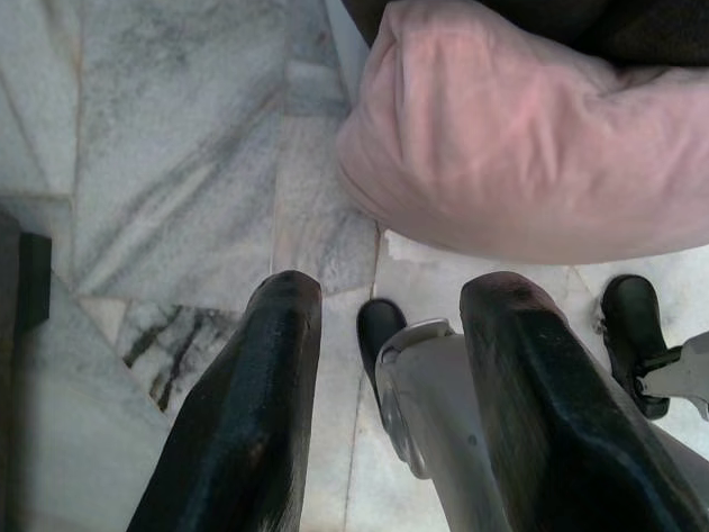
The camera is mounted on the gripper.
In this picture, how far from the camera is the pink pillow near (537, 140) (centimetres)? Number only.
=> 29.9
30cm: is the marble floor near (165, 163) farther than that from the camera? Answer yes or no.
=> Yes
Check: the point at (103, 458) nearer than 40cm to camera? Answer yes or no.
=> No
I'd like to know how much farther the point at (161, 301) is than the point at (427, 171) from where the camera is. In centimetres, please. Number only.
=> 33.0
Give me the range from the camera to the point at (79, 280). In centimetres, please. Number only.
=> 65.5
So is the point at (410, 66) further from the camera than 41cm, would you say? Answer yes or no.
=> No
